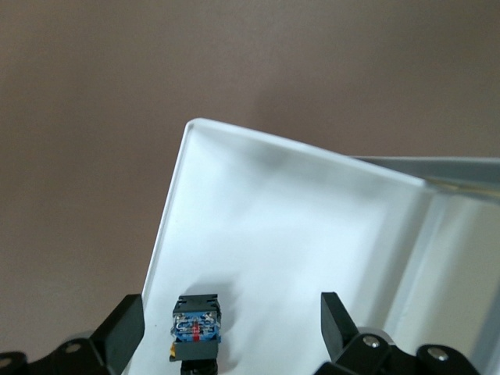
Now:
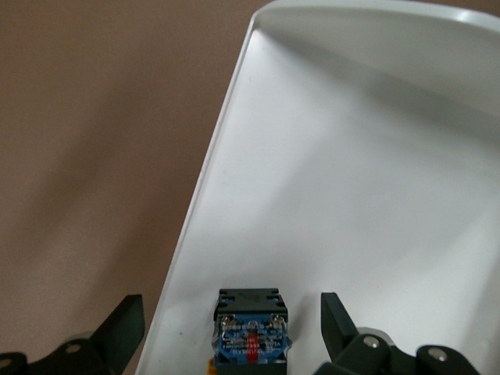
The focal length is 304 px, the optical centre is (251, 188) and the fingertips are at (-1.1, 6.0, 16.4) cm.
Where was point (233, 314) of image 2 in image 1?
[182, 313]
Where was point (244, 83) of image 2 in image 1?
[186, 163]
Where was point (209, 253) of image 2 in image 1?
[170, 273]
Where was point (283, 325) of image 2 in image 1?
[214, 318]
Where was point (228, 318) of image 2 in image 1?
[180, 315]
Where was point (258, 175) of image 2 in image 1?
[200, 222]
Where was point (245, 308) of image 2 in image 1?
[191, 309]
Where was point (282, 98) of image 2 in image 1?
[212, 172]
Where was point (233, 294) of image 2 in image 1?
[187, 299]
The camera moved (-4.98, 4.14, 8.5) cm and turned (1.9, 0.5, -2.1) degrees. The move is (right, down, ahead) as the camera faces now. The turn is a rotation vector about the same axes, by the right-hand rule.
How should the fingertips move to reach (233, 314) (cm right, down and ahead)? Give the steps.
Match in image 1: (182, 313)
Lens distortion: small
Without the rotation = (182, 313) rotated by (-1.9, -0.5, 2.1) degrees = (173, 323)
Parallax in x = 173 − 233 = -60 px
Pixels from centre = 173 − 251 = -78 px
Depth = (focal length × move right − pixels from centre × move ahead) ÷ parallax = (304 × (-4.98) − (-78) × 8.5) ÷ (-60) = (-1513.92 − (-663)) ÷ (-60) = -850.92 ÷ (-60) = 14.2 cm
Right of the camera = (x − centre x) × depth ÷ focal length = (233 − 251) × 14.2 ÷ 304 = -0.8 cm
Down from the camera = (y − centre y) × depth ÷ focal length = (314 − 188) × 14.2 ÷ 304 = 5.9 cm
Offset = (right, down, depth) − fingertips = (-0.8, 5.9, 14.2) − (-1.1, 6.0, 16.4) = (0.3, -0.1, -2.2) cm
Between the fingers? yes
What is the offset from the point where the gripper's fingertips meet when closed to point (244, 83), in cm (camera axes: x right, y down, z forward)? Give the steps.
Match in image 1: (186, 163)
Lens distortion: small
Without the rotation = (186, 163) rotated by (-1.9, -0.5, 2.1) degrees = (184, 171)
Parallax in y = 171 − 83 = 88 px
Pixels from centre = 171 − 188 = -17 px
Depth = (focal length × move down − pixels from centre × move ahead) ÷ parallax = (304 × 4.14 − (-17) × 8.5) ÷ 88 = (1258.56 − (-144.5)) ÷ 88 = 1403.06 ÷ 88 = 15.9 cm
Right of the camera = (x − centre x) × depth ÷ focal length = (244 − 251) × 15.9 ÷ 304 = -0.4 cm
Down from the camera = (y − centre y) × depth ÷ focal length = (83 − 188) × 15.9 ÷ 304 = -5.5 cm
Offset = (right, down, depth) − fingertips = (-0.4, -5.5, 15.9) − (-1.1, 6.0, 16.4) = (0.7, -11.5, -0.5) cm
Between the fingers? no
